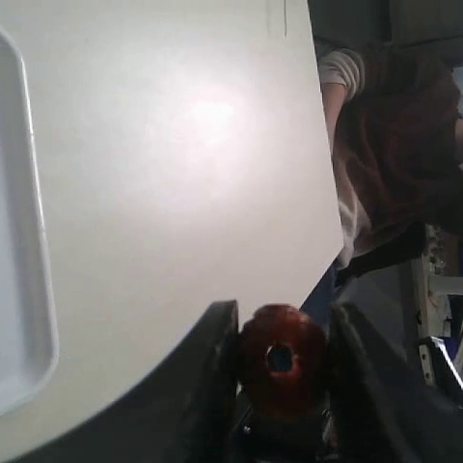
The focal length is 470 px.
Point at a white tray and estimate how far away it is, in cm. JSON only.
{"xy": [16, 346], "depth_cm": 33.8}
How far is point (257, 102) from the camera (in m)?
0.659
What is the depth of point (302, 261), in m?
0.779
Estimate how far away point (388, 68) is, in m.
1.333
